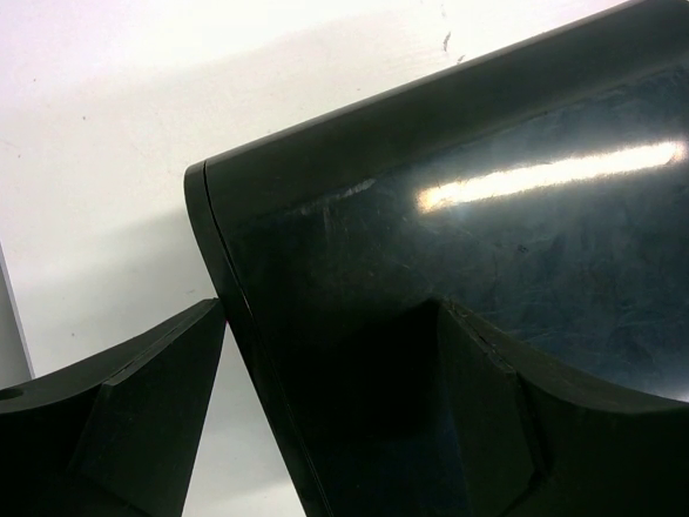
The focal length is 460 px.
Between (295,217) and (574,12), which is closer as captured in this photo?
(295,217)

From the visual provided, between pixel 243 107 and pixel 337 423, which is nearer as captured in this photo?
pixel 337 423

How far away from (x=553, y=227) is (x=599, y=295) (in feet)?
0.091

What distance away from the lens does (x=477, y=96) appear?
0.154 m

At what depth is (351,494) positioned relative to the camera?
15.5 centimetres

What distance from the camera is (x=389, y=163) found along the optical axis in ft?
0.489

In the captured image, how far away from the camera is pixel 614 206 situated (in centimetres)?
15.0

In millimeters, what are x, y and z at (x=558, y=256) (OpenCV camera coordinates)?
(70, -1, 150)

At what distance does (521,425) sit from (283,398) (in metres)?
0.090

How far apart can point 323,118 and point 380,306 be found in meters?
0.072

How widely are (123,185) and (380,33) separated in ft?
0.698

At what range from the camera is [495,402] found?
0.092 meters

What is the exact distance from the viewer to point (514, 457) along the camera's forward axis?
0.081 meters

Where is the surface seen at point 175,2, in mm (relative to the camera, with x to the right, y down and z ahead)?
(-120, -182, 324)

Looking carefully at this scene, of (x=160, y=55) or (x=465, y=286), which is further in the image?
(x=160, y=55)

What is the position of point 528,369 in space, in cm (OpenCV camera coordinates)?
(3.5, 2.1, 8.7)

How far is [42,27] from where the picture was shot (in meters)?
0.323

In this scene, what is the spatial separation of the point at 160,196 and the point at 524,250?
263mm

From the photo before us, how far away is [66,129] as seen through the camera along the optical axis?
1.065ft

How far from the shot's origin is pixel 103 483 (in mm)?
79

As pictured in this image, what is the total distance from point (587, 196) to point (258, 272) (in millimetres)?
110
